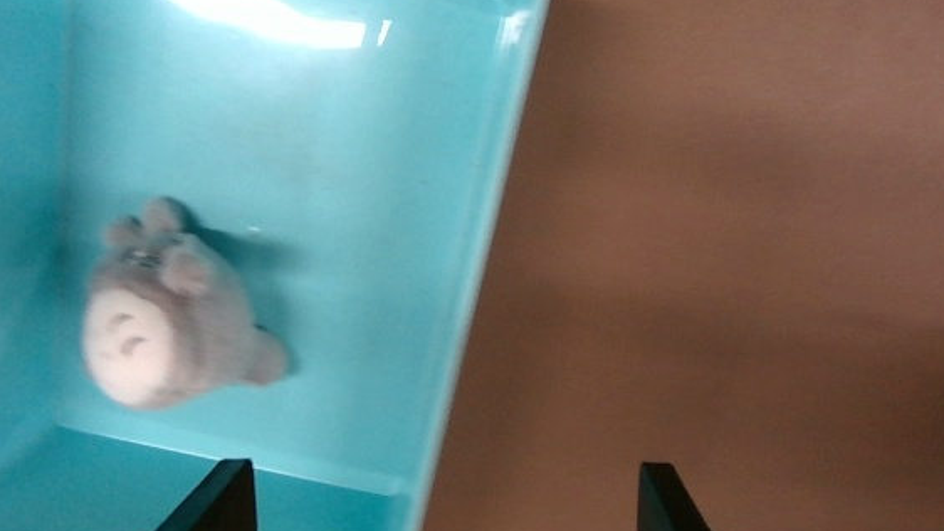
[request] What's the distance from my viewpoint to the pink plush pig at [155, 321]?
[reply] I'd estimate 295mm.
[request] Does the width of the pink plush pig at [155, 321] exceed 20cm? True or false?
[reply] False.
